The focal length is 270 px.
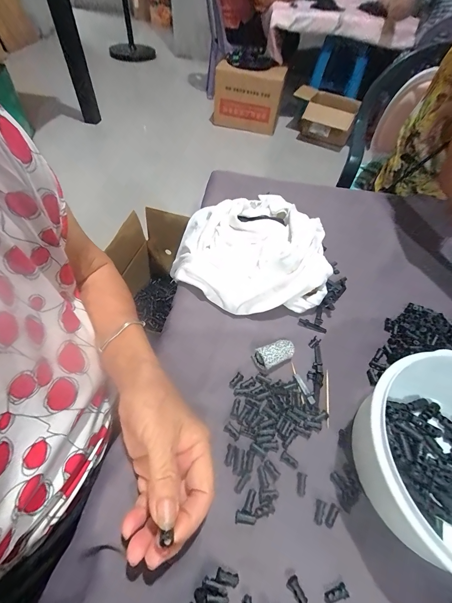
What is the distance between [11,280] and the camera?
19.8cm

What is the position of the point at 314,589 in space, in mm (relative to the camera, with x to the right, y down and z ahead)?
(66, 217, 204)

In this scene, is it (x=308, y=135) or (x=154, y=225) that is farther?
(x=308, y=135)

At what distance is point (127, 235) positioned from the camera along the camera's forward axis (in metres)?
0.831

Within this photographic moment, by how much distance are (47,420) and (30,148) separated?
0.222 meters

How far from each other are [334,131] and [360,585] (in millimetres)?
1945

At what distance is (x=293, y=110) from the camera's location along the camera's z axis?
1.849 meters

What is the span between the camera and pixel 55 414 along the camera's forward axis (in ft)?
0.775

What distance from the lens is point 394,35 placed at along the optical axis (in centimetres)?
126.1

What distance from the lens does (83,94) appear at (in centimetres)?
155.7

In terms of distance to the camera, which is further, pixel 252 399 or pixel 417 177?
pixel 417 177

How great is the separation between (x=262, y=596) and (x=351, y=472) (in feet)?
0.387

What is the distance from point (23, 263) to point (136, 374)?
0.410ft

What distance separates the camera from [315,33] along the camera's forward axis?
1.504m

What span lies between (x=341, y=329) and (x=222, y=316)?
0.151 m

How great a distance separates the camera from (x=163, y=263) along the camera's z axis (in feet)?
2.971

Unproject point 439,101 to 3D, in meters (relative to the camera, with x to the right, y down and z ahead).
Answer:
(0.355, -0.334, 0.453)

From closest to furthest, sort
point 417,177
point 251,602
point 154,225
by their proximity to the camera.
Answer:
point 251,602
point 417,177
point 154,225

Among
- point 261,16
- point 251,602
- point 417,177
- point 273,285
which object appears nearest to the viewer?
point 251,602

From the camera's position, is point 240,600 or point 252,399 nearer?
point 240,600

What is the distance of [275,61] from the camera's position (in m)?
1.649

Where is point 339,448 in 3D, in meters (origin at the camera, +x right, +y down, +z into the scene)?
(0.109, 0.141, 0.260)
